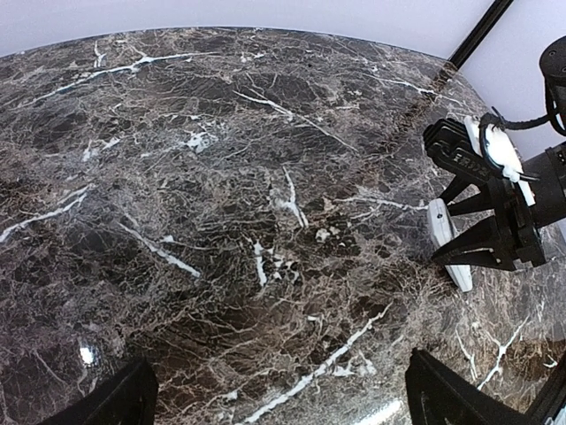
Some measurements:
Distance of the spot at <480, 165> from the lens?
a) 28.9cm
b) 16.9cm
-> b
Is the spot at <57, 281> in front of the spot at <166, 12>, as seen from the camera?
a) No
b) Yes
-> b
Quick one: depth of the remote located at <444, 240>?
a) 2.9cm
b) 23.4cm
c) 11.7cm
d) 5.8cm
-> b
